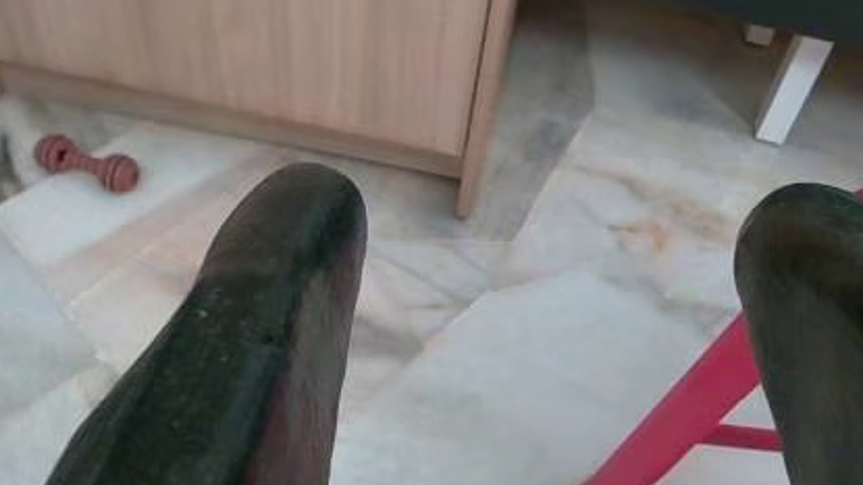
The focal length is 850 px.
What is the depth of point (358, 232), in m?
0.105
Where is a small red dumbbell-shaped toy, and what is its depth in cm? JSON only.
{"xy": [59, 155], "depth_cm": 87.9}
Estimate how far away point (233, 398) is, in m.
0.061
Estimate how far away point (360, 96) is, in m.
0.834
